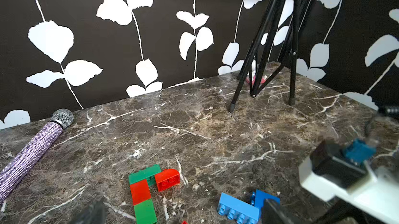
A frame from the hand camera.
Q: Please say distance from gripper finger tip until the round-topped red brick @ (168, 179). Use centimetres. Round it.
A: Around 23cm to the round-topped red brick @ (168, 179).
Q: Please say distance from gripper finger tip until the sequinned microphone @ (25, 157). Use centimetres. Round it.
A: Around 43cm to the sequinned microphone @ (25, 157).
